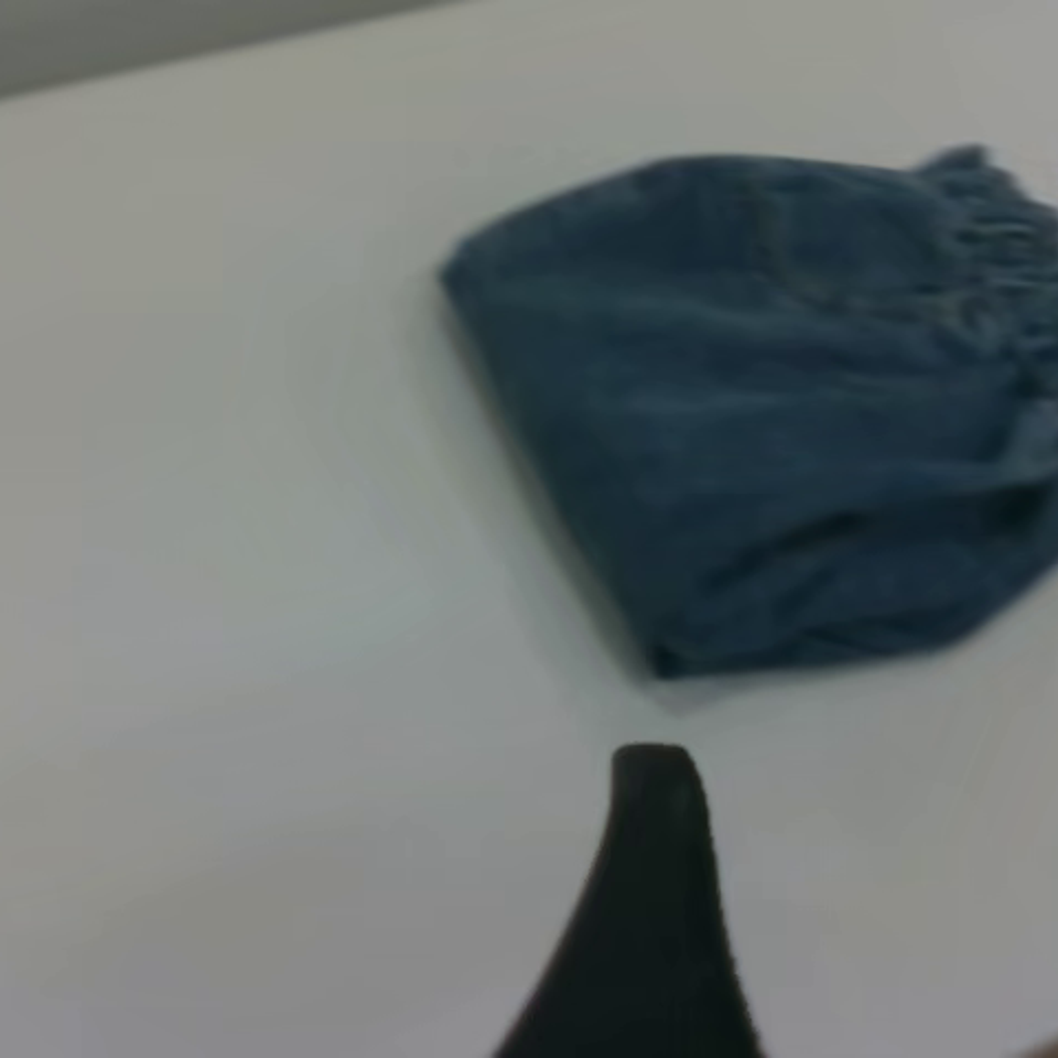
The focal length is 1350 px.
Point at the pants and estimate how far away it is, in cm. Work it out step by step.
Location: (792, 397)
Opposite edges: (712, 154), (975, 629)
Apparent size = √((975 - 712)² + (629 - 154)²) = 543 px
True size ≈ 22.4 cm
Distance from the camera = focal length × true size / apparent size = 1350 × 22.4 / 543 = 55.7 cm
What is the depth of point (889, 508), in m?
0.49
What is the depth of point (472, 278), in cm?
56.7
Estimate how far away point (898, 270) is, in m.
0.56
